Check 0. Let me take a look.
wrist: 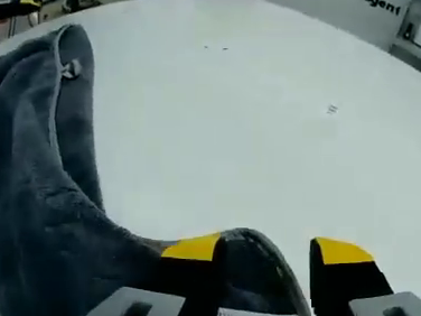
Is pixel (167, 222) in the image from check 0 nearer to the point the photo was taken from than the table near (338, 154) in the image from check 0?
yes
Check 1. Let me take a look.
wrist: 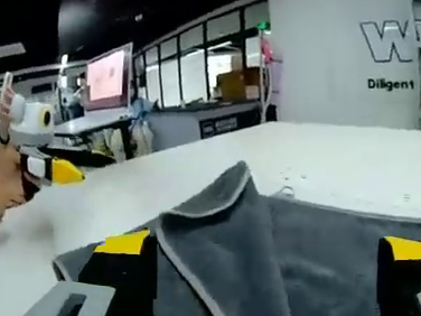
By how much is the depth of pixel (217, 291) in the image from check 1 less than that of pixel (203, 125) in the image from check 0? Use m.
0.052 m
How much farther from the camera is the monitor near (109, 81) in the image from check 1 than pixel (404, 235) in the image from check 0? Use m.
0.677 m
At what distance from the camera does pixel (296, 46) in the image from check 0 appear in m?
0.433 m
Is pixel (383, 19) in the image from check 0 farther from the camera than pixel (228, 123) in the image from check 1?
no
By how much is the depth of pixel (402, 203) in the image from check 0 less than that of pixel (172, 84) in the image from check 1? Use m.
5.477 m
